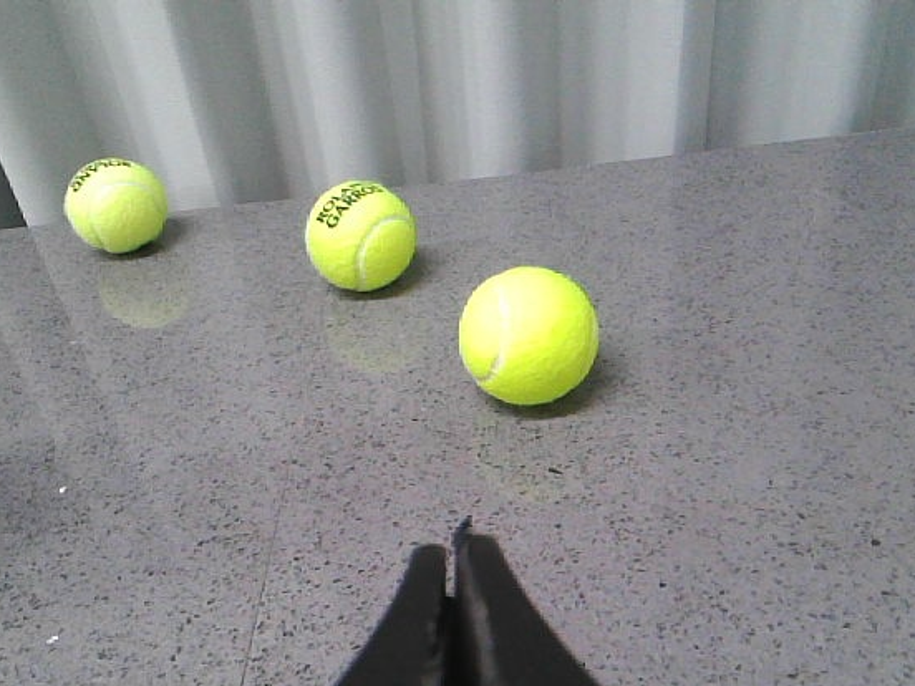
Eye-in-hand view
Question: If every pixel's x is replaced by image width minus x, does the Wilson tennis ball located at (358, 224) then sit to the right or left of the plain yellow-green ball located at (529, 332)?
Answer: right

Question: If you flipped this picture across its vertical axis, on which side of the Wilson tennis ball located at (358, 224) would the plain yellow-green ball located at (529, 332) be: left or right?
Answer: left

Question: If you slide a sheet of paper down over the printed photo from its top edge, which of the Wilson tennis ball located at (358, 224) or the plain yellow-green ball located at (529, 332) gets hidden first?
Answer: the Wilson tennis ball

